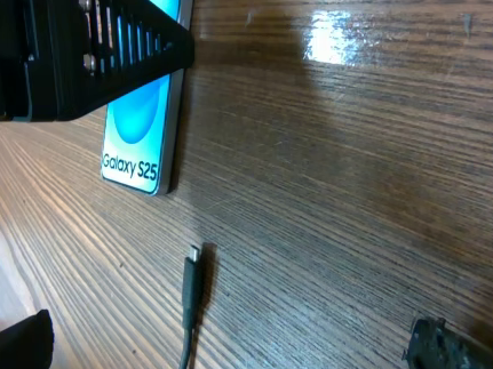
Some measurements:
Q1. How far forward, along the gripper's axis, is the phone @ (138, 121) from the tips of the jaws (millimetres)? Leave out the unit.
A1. 128

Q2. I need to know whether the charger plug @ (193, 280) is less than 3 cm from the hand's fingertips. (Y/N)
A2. N

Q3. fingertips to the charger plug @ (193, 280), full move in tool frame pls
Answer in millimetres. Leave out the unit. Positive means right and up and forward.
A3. -18, -34, 69

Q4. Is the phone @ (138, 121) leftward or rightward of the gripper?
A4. left

